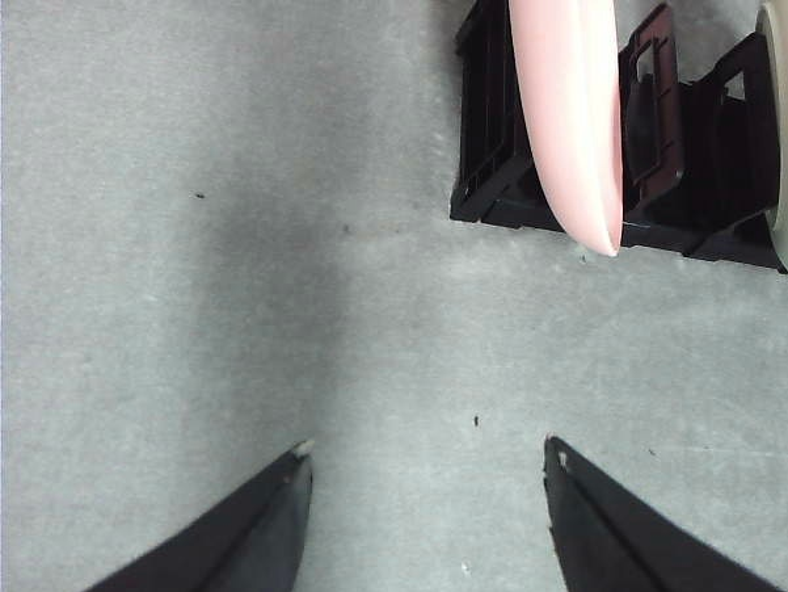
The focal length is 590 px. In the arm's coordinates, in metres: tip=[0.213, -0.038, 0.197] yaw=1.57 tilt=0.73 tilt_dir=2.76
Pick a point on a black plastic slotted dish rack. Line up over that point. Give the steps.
Black plastic slotted dish rack: at (700, 145)
Where the gripper would land: (315, 488)
Offset right in the image ≈ 0.226 m
Offset up in the image ≈ 0.208 m
Image right, in the arm's axes = (cos(yaw), sin(yaw)) = (cos(1.57), sin(1.57)) = (0.001, 1.000)
Image up, in the arm's axes = (-sin(yaw), cos(yaw)) = (-1.000, 0.001)
Move = offset right * image right + offset up * image up = 0.226 * (0.001, 1.000) + 0.208 * (-1.000, 0.001) = (-0.208, 0.226) m
New position = tip + move = (0.213, -0.038) + (-0.208, 0.226) = (0.005, 0.188) m
Length of the move = sqrt((-0.208)^2 + 0.226^2) = 0.307 m
Lined up before moving (within 0.02 m)? 0.307 >= 0.02, so no
